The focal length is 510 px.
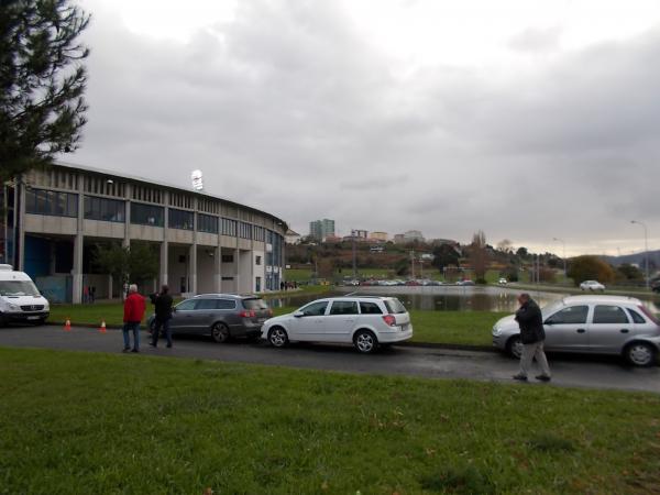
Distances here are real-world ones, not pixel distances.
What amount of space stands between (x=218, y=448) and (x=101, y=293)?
154ft

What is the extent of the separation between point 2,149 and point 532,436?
641 centimetres

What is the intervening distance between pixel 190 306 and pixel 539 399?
39.1 feet

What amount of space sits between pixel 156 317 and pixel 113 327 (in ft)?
22.9

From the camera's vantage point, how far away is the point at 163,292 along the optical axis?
13922 millimetres

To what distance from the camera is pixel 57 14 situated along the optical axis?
222 inches

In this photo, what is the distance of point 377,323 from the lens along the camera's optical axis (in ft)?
43.4

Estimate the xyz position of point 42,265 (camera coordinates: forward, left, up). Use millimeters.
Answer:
(43062, 24509, -1546)

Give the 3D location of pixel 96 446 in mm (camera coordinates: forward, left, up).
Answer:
(4918, 2275, -1932)

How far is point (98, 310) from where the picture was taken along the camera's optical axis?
91.2 feet

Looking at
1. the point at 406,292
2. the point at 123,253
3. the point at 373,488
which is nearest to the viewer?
the point at 373,488

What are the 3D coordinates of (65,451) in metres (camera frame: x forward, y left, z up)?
(4.73, 2.48, -1.91)

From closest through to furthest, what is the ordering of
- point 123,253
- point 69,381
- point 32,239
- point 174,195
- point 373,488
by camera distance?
point 373,488 < point 69,381 < point 123,253 < point 32,239 < point 174,195

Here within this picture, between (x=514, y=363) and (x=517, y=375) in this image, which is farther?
(x=514, y=363)

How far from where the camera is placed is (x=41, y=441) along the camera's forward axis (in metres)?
5.05

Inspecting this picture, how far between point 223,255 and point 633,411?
62241 mm

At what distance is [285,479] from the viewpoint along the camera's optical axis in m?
4.21

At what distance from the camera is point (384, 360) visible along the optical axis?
12148mm

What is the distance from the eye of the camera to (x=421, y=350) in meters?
13.9

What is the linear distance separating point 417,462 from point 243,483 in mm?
1611

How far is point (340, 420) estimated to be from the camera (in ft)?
19.3

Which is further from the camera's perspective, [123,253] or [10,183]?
[123,253]

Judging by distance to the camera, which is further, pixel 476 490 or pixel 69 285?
pixel 69 285
